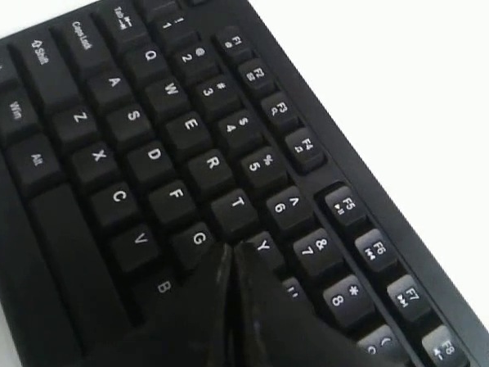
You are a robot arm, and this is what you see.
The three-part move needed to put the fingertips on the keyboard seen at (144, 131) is 3.4 centimeters to the left, 3.6 centimeters up and 5.6 centimeters forward.
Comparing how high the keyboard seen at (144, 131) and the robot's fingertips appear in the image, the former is higher.
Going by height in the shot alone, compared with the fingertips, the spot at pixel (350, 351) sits lower.
